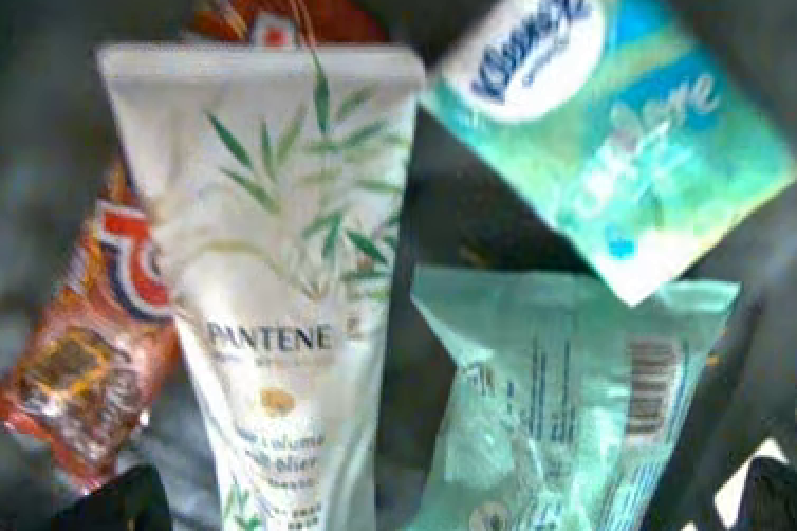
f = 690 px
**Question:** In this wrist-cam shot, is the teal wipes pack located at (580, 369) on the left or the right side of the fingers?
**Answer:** Right.

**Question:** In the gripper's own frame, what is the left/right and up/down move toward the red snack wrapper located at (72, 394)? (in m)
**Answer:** Left: 0.111 metres; down: 0.050 metres.

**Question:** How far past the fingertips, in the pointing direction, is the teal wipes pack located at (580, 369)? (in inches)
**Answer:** 2.5 inches.

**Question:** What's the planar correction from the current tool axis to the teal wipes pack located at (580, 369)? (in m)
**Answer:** Right: 0.029 metres; down: 0.023 metres.

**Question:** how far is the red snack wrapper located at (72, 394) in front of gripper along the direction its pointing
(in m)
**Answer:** 0.089 metres.

